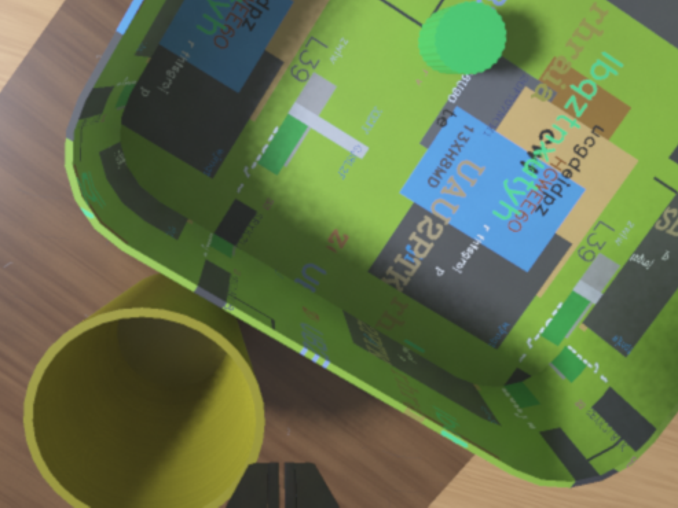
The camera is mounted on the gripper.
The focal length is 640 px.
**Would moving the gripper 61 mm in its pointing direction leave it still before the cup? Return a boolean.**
true

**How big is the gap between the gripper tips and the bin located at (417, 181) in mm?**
162 mm

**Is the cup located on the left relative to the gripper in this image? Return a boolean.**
true

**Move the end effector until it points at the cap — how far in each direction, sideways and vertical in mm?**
69 mm right and 99 mm up

